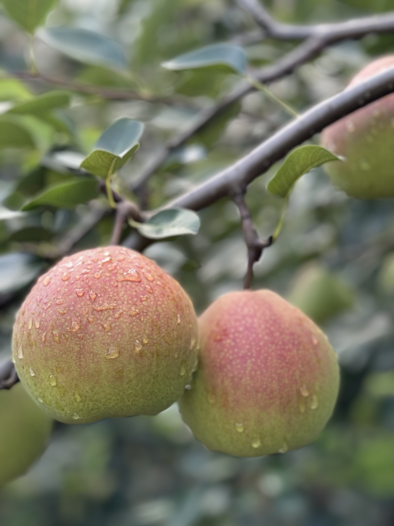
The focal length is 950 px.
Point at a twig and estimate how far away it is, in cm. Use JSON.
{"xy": [93, 88], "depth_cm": 60.5}
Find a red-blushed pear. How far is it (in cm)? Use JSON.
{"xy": [105, 337], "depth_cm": 38.1}
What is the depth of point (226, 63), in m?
0.49
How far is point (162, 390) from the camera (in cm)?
39.2
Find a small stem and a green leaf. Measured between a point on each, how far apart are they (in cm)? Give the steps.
Small stem: pixel (270, 95), depth ≈ 48.1 cm
Green leaf: pixel (85, 46), depth ≈ 58.1 cm
Offset in the image plane ≈ 11.5 cm
Depth offset = 58.1 - 48.1 = 10.0 cm
Straight-line distance = √(offset in the image plane² + depth offset²) = √(11.5² + 10.0²) = 15.2 cm
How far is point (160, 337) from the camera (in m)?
0.39
